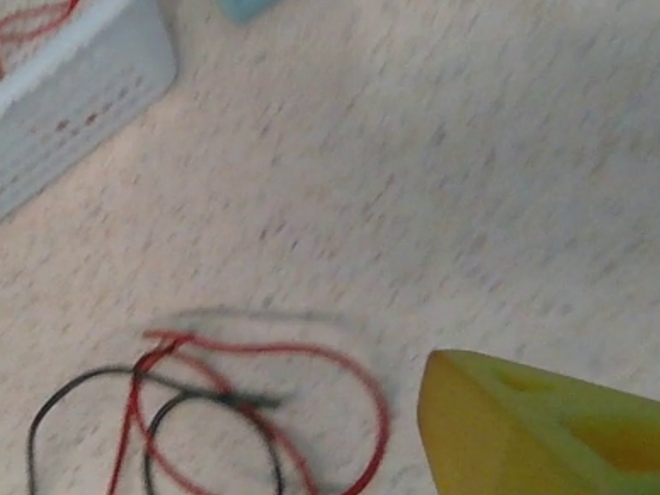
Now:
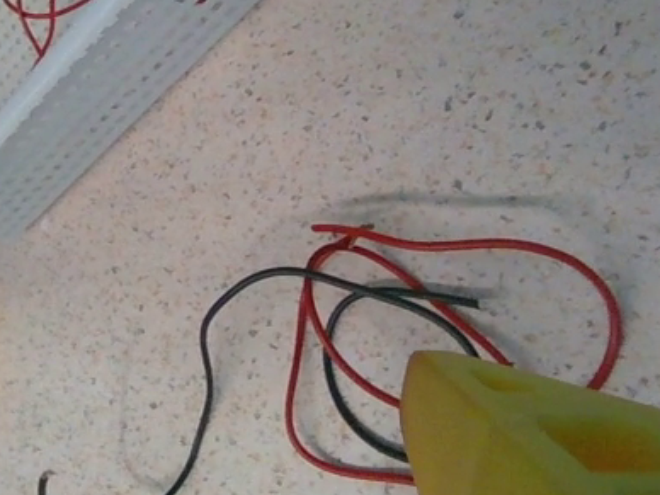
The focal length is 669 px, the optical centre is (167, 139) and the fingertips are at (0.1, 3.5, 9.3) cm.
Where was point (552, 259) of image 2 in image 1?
[338, 367]
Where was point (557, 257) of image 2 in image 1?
[341, 365]
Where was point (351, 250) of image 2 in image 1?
[176, 357]
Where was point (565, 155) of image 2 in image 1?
[350, 280]
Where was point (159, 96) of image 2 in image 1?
[12, 208]
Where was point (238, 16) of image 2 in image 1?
[94, 143]
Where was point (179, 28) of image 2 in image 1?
[40, 146]
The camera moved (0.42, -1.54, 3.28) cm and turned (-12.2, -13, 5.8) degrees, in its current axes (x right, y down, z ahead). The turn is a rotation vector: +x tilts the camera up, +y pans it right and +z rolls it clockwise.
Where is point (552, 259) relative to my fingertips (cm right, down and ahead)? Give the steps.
Match in image 1: (338, 367)
Lens distortion: small
Without the rotation = (338, 367) rotated by (12.2, 13, -5.8) degrees = (517, 203)
Disparity in y = 203 − 259 = -56 px
Pixels from centre = 203 − 139 = 64 px
Depth = (focal length × move down − pixels from centre × move ahead) / disparity = (669 × (-1.54) − 64 × 3.28) / (-56) = (-1030.26 − 209.92) / (-56) = -1240.18 / (-56) = 22.1 cm
Right of the camera ≈ 12.9 cm
Down from the camera ≈ 4.0 cm
From the fingertips = (right, down, depth) − fingertips = (12.9, 4.0, 22.1) − (0.1, 3.5, 9.3) = (12.8, 0.5, 12.8) cm
Between the fingers? no
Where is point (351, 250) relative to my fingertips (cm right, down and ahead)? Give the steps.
Match in image 1: (176, 357)
Lens distortion: small
Without the rotation = (176, 357) rotated by (12.2, 13, -5.8) degrees = (342, 202)
Disparity in y = 202 − 250 = -48 px
Pixels from centre = 202 − 139 = 63 px
Depth = (focal length × move down − pixels from centre × move ahead) / disparity = (669 × (-1.54) − 63 × 3.28) / (-48) = (-1030.26 − 206.64) / (-48) = -1236.9 / (-48) = 25.8 cm
Right of the camera = (x − centre x) × depth / focal length = (351 − 167) × 25.8 / 669 = 7.1 cm
Down from the camera = (y − centre y) × depth / focal length = (250 − 139) × 25.8 / 669 = 4.3 cm
From the fingertips = (right, down, depth) − fingertips = (7.1, 4.3, 25.8) − (0.1, 3.5, 9.3) = (7.0, 0.8, 16.5) cm
Between the fingers? no
